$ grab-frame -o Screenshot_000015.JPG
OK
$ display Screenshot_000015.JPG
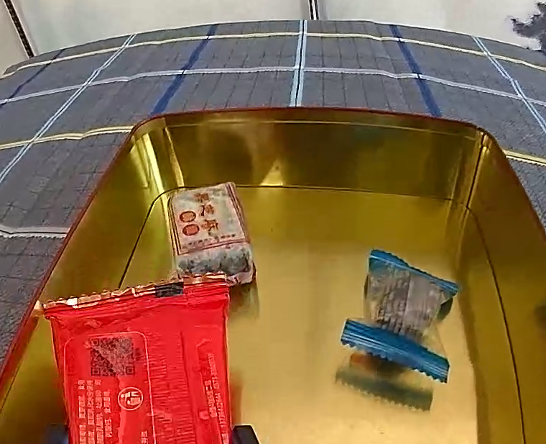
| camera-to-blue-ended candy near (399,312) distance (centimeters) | 15.2 |
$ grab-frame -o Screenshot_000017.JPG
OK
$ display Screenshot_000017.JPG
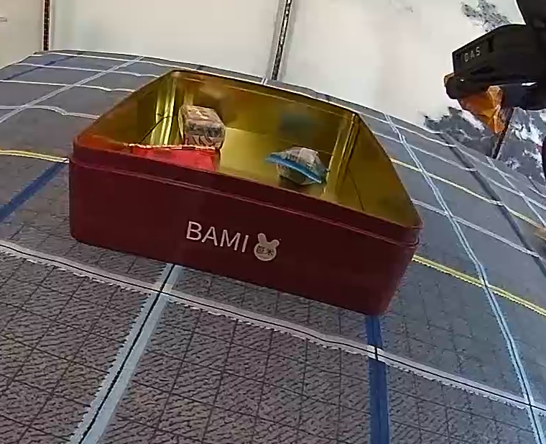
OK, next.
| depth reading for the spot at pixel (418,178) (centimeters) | 46.6 |
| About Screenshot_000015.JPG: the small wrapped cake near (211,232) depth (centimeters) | 18.2 |
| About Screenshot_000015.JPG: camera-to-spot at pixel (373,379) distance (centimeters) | 15.9 |
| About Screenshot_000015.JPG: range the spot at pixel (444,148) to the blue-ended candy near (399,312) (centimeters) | 10.0 |
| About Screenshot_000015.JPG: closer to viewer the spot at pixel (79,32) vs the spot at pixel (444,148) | spot at pixel (444,148) |
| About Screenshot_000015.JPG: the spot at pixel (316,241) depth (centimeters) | 21.3 |
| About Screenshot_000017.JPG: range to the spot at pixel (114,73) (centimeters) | 56.4 |
